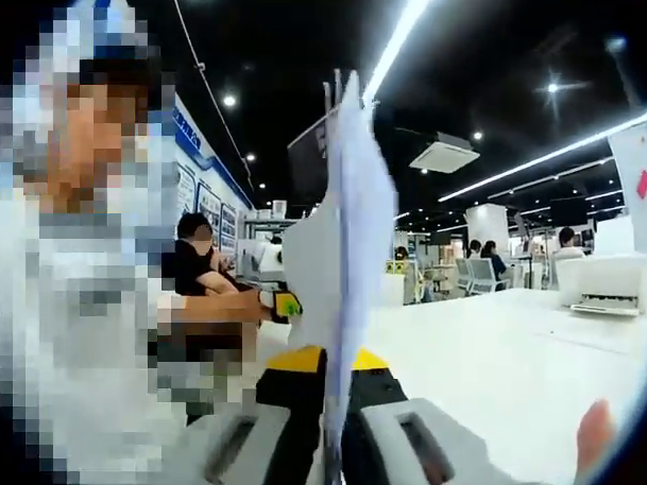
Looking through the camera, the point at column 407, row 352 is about 0.341 m away.
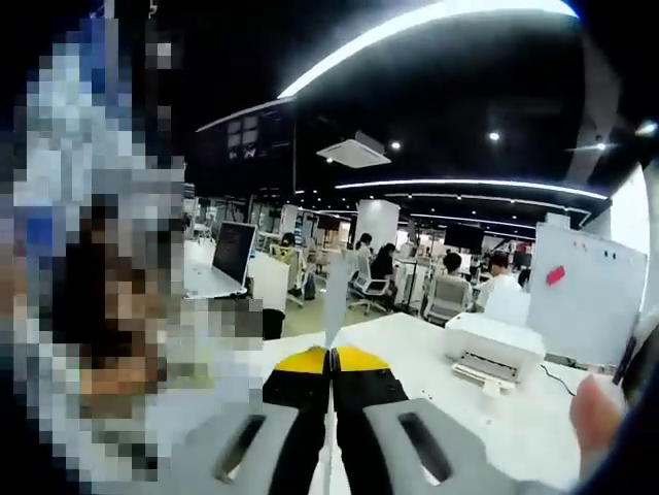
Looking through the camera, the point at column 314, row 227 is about 5.203 m away.
